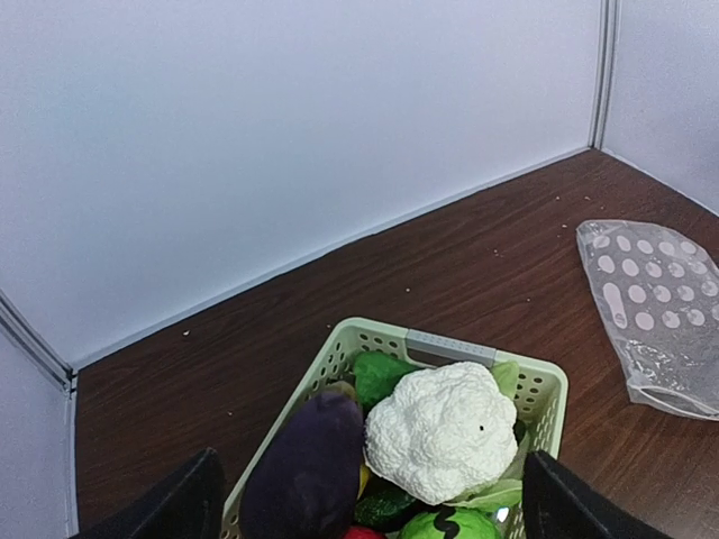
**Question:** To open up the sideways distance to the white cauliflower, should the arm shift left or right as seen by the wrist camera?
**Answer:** left

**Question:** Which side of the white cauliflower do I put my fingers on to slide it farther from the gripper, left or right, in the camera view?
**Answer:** left

